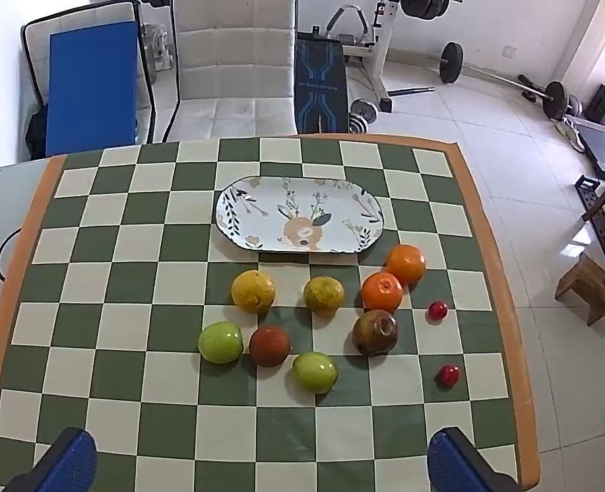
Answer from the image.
The z-distance from the camera to the surface at (x=291, y=414) is fifty centimetres.
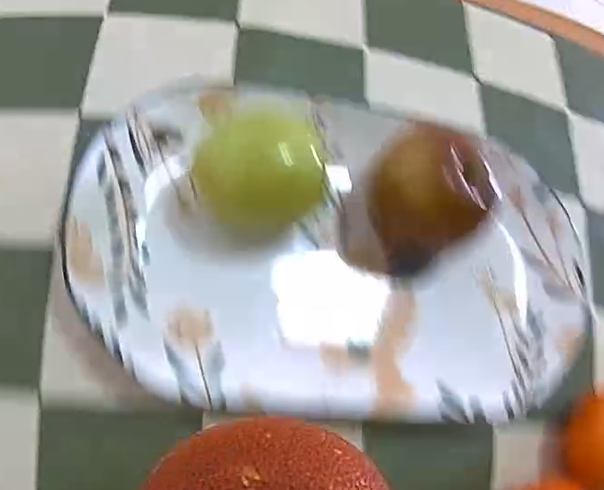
The z-distance from the camera to the surface at (x=167, y=138) is twenty-seven centimetres.
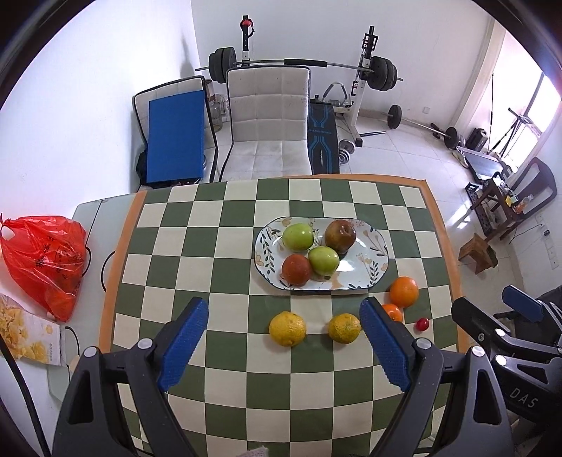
The z-distance from the camera to the surface at (x=379, y=122) is two hundred centimetres.
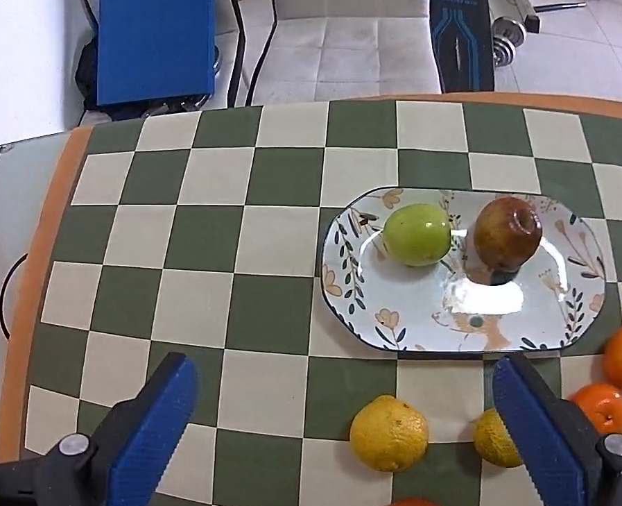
The z-distance from the camera to the surface at (x=468, y=120) is forty-six centimetres.
